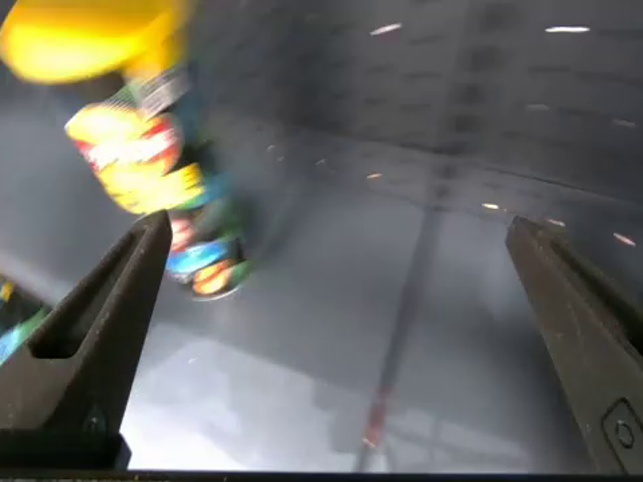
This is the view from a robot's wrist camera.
**Estimate how far from the lens the blurred can at x=146, y=147 is.**
around 216 mm

**How far is the spot at x=58, y=55 from me, looking through this camera?**
around 178 mm

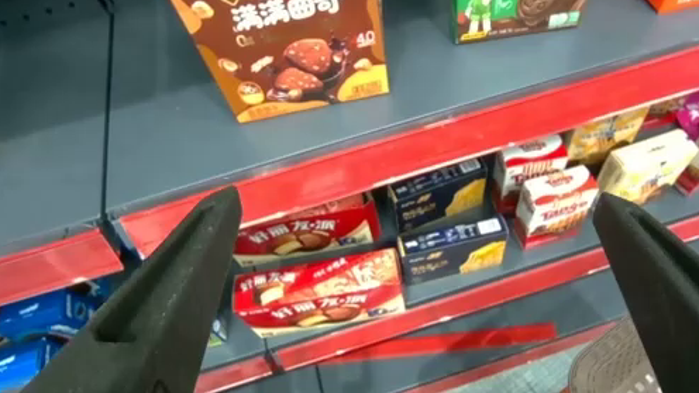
**Estimate how far from the lens the spot at x=481, y=254 is.**
around 718 mm

**How far is the spot at x=299, y=79 from me, looking through this camera?**
around 378 mm

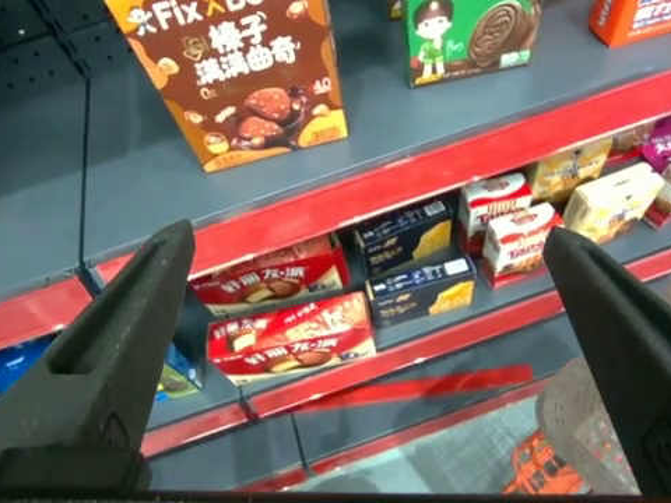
**Estimate how far from the lens the spot at x=530, y=118 is.**
around 400 mm

**How far is the spot at x=298, y=457 from me, looking through this camera?**
around 1061 mm

